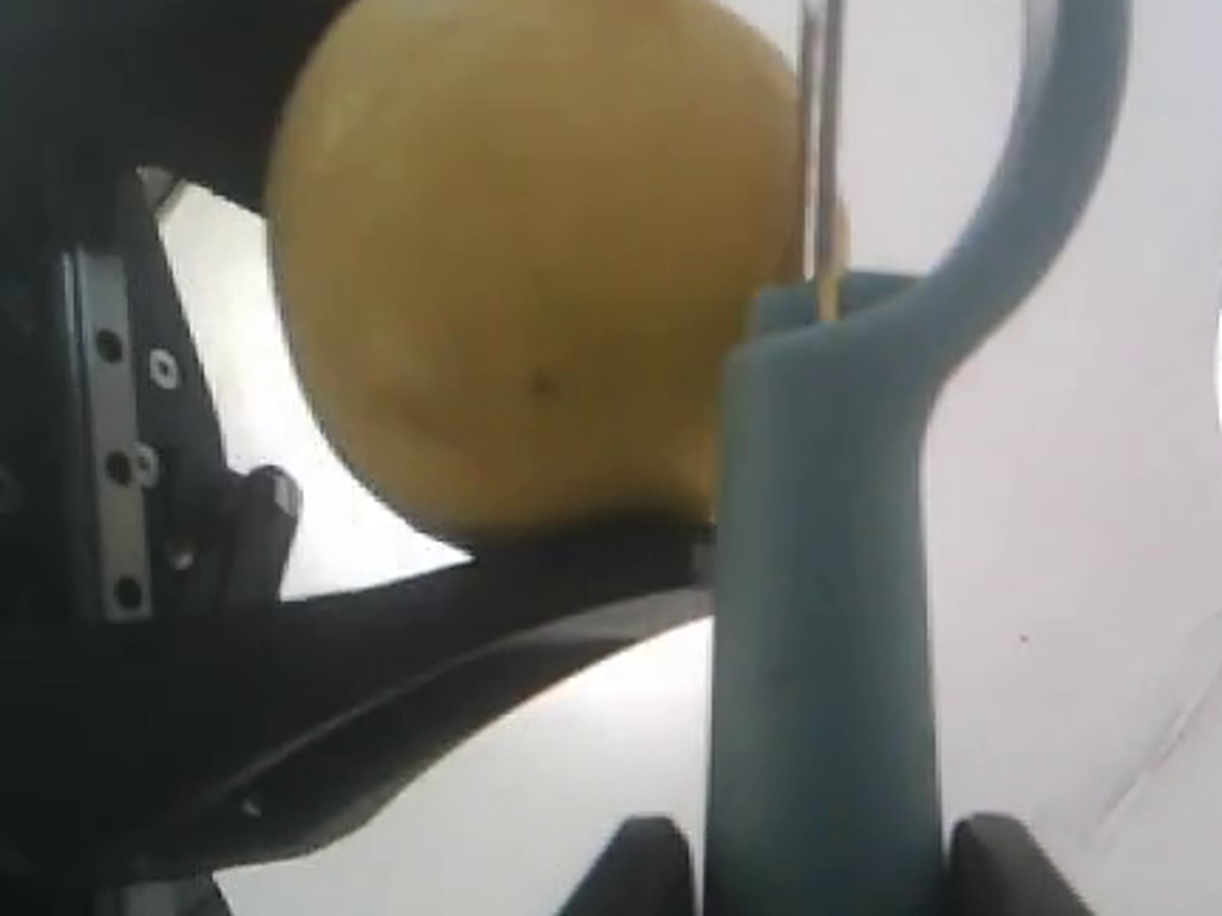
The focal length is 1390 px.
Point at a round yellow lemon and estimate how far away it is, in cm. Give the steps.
Location: (537, 160)
Edges: (273, 257), (794, 218)
Apparent span = √((794 - 273)² + (257 - 218)²) = 522 px
Actual span ≈ 4.9 cm
Depth = focal length · actual span / apparent span = 1390 · 4.9 / 522 = 13.0 cm
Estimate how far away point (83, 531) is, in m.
0.163
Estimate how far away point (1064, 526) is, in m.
0.399
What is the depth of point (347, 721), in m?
0.143
